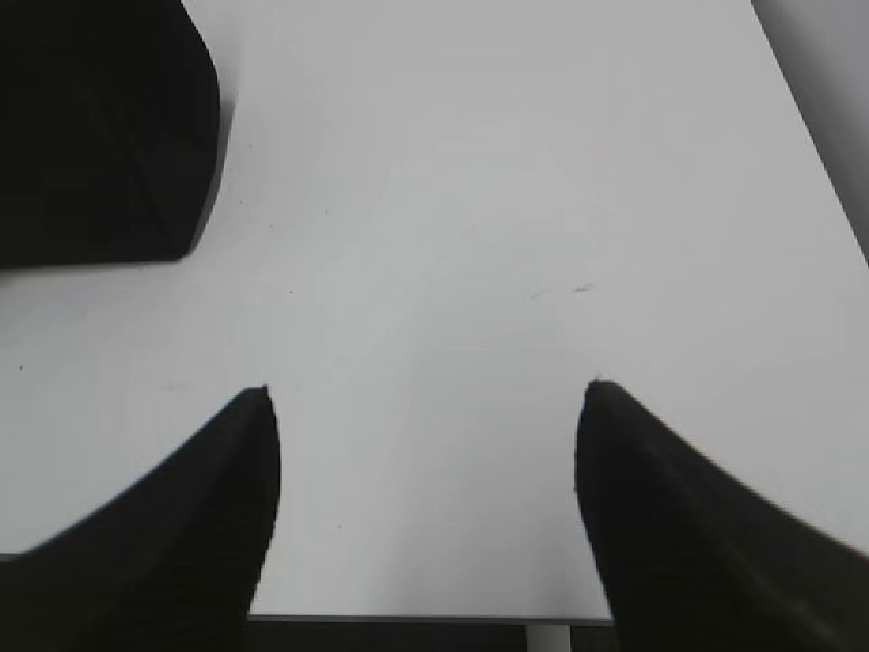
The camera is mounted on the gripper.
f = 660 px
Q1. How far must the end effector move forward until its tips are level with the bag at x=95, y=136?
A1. About 21.5cm, forward only.

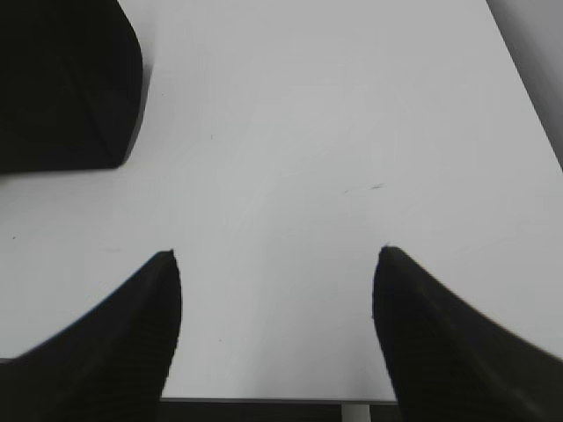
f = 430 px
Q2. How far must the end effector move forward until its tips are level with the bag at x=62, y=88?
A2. About 21.4cm, forward only.

